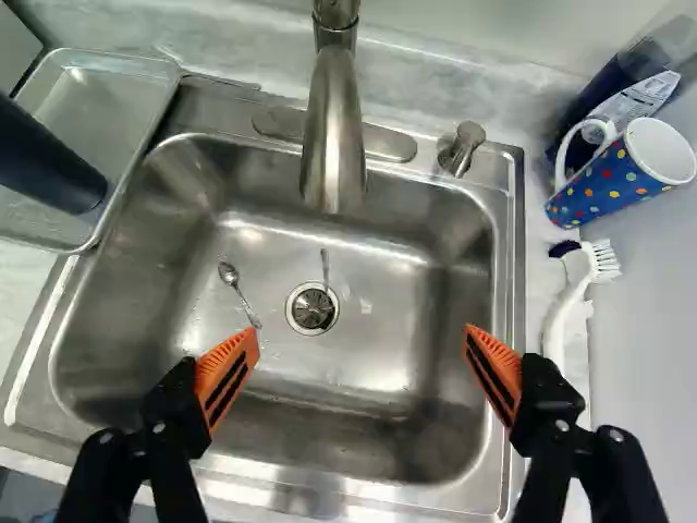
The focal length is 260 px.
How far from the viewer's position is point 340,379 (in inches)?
20.20

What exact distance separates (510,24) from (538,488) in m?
0.480

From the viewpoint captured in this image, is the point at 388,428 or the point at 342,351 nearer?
the point at 388,428

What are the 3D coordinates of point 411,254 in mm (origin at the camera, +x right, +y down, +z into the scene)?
(116, -39, 575)

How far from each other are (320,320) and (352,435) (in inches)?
8.62

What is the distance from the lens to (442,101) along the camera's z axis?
411 mm

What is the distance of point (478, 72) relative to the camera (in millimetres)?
364

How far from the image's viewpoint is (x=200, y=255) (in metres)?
0.531

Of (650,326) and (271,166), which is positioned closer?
(650,326)

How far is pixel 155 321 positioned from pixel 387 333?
0.430m

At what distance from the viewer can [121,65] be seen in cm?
40.5

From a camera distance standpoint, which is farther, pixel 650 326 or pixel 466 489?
pixel 466 489

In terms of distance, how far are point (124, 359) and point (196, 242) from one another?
23.2 centimetres

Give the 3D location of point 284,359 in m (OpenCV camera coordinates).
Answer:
(-0.147, 0.174, 0.520)

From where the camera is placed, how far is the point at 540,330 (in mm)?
351

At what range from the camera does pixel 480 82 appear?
1.230 feet

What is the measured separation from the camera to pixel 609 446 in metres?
0.095

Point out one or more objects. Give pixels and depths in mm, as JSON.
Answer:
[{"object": "metal tray", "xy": [105, 82], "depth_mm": 407}, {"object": "drain", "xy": [314, 309], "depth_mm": 551}, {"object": "white brush", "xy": [571, 293], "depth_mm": 355}, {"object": "bottle", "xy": [638, 99], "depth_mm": 280}, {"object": "spoon", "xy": [235, 291], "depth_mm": 546}, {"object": "faucet", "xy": [332, 130], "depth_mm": 176}]
